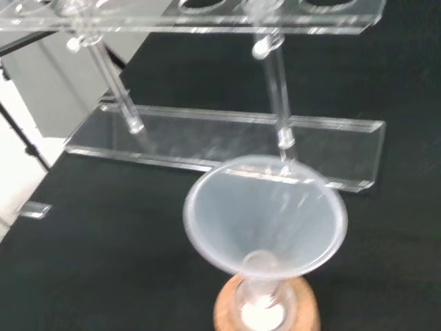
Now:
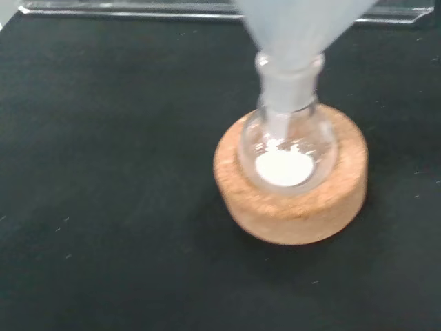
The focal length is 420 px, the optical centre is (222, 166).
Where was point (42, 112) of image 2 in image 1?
[86, 248]
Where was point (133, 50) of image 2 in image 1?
[155, 196]
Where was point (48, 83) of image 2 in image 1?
[90, 221]
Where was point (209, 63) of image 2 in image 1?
hidden
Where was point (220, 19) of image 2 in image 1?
hidden
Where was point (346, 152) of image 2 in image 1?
[302, 311]
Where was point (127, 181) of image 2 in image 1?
[151, 314]
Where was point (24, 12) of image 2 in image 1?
[69, 152]
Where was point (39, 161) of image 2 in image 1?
[85, 292]
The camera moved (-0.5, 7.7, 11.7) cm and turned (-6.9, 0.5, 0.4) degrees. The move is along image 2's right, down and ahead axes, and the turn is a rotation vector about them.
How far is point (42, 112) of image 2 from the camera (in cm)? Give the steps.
Match in image 1: (86, 248)
Lens distortion: small
With the camera's turn undone = (86, 248) rotated by (6.9, -0.5, -0.4) degrees = (85, 198)
Disparity in y = 198 - 112 = 86 px
Pixels from centre = 198 - 166 = 32 px
Depth = (focal length · move down - pixels from centre · move ahead) / disparity = (420 · 7.7 - 32 · 11.7) / 86 = (3234 - 374.4) / 86 = 2859.6 / 86 = 33.3 cm
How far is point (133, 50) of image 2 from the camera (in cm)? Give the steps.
Match in image 1: (155, 196)
Lens distortion: small
With the camera's turn undone = (155, 196) rotated by (6.9, -0.5, -0.4) degrees = (151, 146)
Disparity in y = 146 - 50 = 96 px
Pixels from centre = 146 - 166 = -20 px
Depth = (focal length · move down - pixels from centre · move ahead) / disparity = (420 · 7.7 - (-20) · 11.7) / 96 = (3234 - (-234)) / 96 = 3468 / 96 = 36.1 cm
